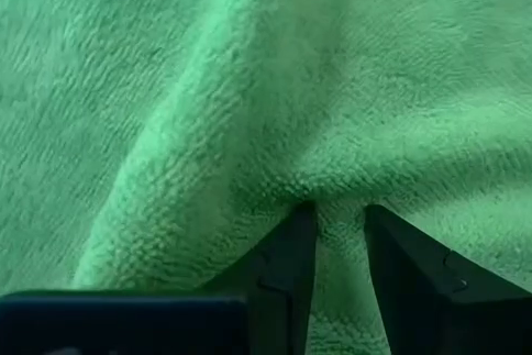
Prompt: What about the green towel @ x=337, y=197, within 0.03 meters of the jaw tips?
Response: yes

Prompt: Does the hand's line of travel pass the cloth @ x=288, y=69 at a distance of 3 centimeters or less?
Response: no

